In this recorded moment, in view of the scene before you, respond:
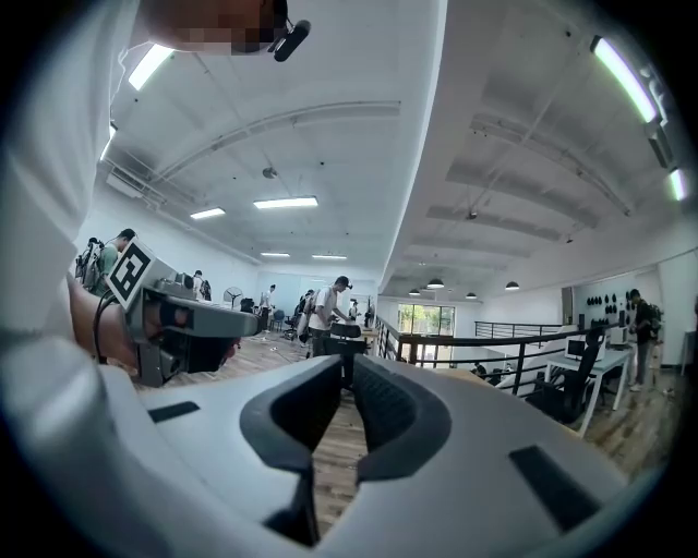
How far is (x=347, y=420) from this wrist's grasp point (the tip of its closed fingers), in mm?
2060

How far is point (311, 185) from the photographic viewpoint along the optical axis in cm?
322.3

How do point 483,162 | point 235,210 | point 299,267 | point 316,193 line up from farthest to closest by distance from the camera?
point 299,267, point 235,210, point 316,193, point 483,162

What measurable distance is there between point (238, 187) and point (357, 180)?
2762mm

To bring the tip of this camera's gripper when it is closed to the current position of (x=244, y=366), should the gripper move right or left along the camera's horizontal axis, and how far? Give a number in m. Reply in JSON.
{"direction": "left", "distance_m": 1.741}

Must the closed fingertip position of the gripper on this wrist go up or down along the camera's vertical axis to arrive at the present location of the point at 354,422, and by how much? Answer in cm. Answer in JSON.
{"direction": "down", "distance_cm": 153.5}

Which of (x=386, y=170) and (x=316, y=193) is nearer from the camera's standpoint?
(x=386, y=170)

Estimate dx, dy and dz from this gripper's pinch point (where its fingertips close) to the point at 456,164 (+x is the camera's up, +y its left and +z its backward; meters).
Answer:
(1.932, -1.821, -2.030)

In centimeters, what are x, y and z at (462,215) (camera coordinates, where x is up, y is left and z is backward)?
(153.4, -288.7, -349.8)

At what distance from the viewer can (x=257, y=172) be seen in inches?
108.85

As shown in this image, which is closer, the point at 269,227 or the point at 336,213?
the point at 336,213

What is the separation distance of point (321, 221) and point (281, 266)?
2.63 metres

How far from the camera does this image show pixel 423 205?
4.172 ft

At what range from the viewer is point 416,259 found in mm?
6014

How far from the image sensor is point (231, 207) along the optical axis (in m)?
3.94

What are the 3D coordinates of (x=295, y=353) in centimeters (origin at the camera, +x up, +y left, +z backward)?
(-179.7, 122.1, -352.2)

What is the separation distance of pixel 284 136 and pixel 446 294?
7360mm

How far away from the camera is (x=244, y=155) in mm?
2296

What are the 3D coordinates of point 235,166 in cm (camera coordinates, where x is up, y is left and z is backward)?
(218.8, 223.2, -252.3)

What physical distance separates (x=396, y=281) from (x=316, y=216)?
13.353 ft

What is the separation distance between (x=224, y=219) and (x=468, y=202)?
22.895ft

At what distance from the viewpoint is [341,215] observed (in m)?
4.31

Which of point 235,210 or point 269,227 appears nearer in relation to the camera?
point 235,210

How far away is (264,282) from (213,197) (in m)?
3.53

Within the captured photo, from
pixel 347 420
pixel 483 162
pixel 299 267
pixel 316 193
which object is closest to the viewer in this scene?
pixel 347 420

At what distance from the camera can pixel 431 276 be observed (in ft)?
21.08

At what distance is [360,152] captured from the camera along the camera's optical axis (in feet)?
7.57
